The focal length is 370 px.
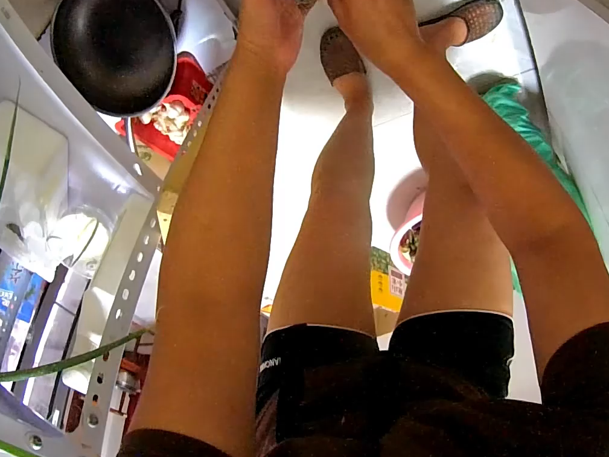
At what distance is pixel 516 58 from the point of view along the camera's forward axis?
0.749m

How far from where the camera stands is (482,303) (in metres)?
0.460

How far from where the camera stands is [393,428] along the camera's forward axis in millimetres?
479

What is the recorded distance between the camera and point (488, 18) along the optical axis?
65.1 centimetres

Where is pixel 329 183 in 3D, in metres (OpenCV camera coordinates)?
(0.043, -0.076, 0.627)

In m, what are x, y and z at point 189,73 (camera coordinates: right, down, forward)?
(-0.262, -0.327, 0.736)

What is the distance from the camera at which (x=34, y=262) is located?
1.676 ft

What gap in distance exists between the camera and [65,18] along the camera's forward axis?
586 millimetres

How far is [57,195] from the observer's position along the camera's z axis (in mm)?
429

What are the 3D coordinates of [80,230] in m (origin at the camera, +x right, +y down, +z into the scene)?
(-0.340, 0.016, 0.488)

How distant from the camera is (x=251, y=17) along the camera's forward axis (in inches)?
11.53

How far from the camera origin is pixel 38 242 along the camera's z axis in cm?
49.4
